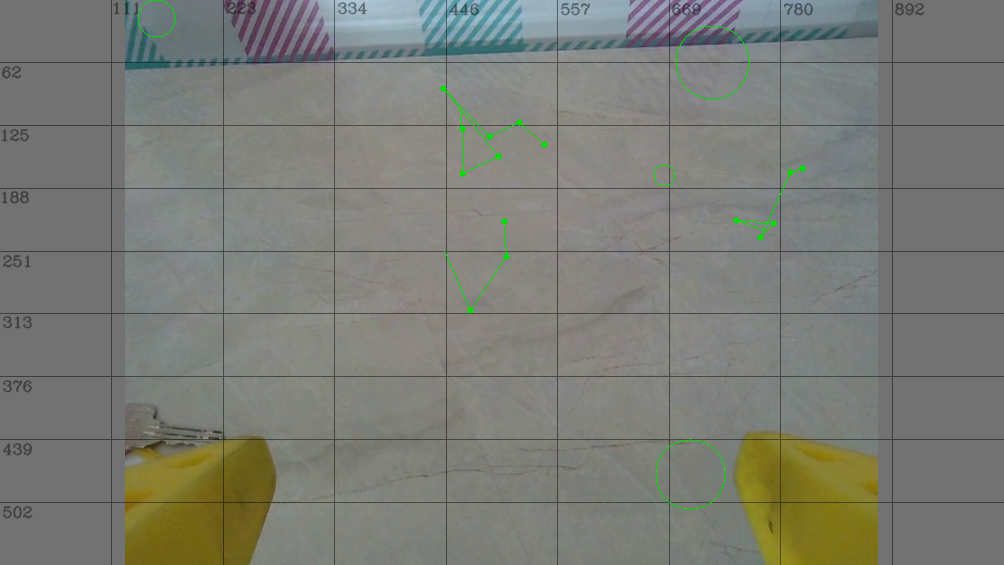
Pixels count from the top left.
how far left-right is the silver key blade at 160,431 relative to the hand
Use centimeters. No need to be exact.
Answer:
The lateral move that lines the hand up with the silver key blade at 160,431 is 13cm left.
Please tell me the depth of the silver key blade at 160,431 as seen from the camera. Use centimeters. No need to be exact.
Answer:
The distance from the camera to the silver key blade at 160,431 comes out to 18cm.
